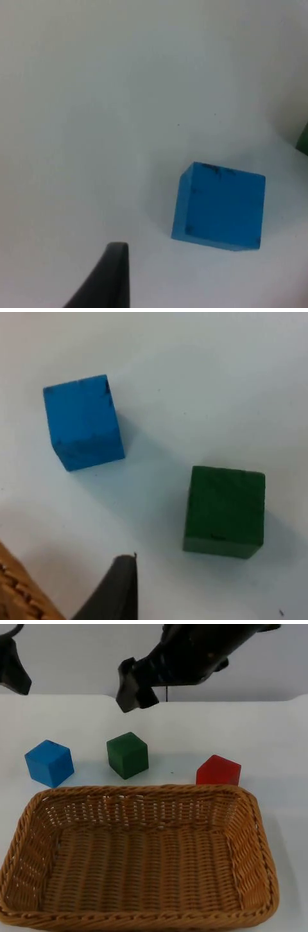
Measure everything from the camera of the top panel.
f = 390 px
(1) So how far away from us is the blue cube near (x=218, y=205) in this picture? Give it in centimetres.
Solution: 25.3
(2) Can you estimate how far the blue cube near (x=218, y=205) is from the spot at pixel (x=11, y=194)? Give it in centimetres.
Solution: 15.3
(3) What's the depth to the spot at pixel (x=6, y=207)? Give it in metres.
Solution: 0.287
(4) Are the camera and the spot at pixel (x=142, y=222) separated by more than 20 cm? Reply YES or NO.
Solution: YES
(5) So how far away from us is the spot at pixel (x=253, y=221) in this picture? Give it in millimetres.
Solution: 253
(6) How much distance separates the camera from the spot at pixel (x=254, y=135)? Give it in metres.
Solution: 0.324
